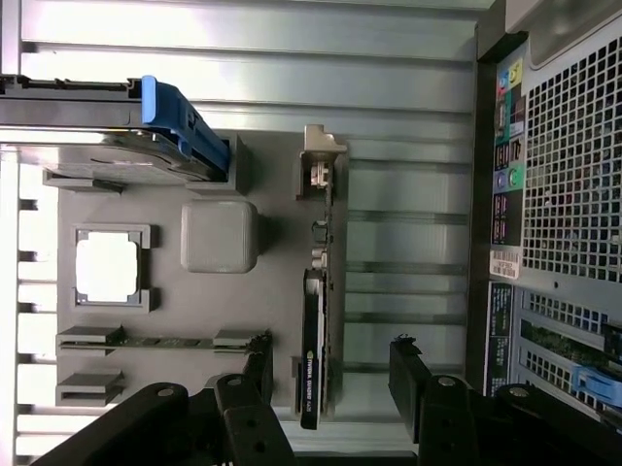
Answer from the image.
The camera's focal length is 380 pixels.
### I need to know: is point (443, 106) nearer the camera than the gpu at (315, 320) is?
No.

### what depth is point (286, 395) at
11.5in or so.

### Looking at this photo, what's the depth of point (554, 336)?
9.1in.

